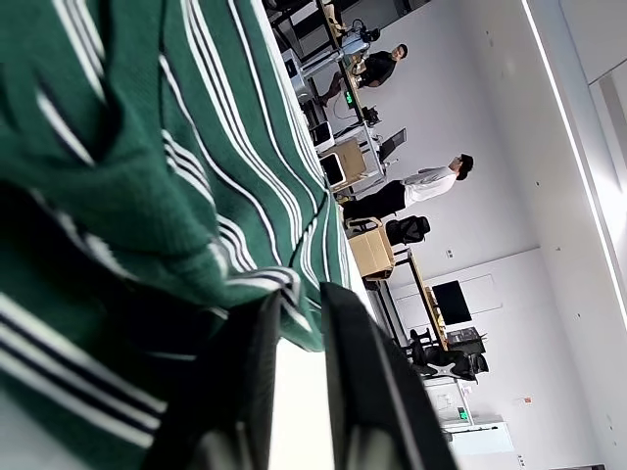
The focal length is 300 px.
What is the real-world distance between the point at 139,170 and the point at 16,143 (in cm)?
3.2

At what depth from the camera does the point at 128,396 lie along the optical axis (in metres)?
0.079

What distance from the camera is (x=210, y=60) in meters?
0.163

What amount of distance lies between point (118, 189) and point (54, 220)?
0.064 ft

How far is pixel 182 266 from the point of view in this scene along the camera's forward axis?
0.077 meters

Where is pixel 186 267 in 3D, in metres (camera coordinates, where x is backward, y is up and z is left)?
(-0.077, -0.003, 0.032)

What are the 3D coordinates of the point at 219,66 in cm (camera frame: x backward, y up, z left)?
(-17.0, 10.9, 5.2)

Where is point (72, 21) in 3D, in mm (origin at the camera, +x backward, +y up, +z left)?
(-92, 75, 76)

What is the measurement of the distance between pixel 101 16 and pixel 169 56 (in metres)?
0.038

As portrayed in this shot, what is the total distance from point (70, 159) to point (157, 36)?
0.090 metres

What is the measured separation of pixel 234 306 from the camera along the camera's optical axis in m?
0.084

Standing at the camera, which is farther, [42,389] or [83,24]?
[83,24]

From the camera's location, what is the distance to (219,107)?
0.548 feet

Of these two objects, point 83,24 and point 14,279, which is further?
point 83,24

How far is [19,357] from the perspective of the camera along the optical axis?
65 millimetres

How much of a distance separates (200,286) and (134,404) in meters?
0.037

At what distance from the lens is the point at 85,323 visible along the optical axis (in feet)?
0.250

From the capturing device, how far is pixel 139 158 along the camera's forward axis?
7.6 cm

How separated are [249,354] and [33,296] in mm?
54

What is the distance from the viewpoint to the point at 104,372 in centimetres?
7.6
